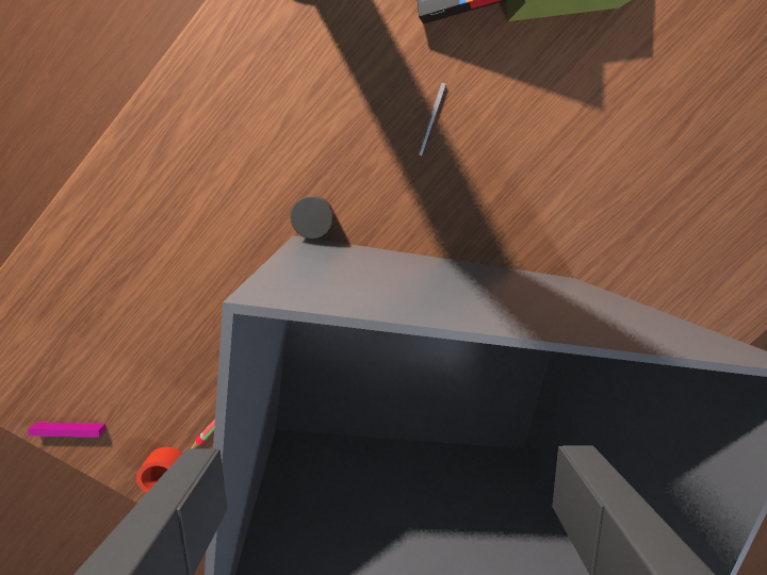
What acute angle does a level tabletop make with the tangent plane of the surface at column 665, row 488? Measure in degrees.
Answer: 90
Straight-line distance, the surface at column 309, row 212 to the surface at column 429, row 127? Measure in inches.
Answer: 5.4
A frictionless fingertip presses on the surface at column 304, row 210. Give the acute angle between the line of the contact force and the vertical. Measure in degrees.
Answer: 0
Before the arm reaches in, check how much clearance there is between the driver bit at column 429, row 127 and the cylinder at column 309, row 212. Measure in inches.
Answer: 3.7
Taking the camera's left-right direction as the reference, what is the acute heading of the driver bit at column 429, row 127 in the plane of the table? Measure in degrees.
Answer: 72
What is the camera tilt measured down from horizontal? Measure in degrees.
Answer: 74
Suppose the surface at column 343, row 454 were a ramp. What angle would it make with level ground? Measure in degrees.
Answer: 90
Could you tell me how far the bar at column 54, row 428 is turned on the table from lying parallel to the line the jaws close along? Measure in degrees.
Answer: 7
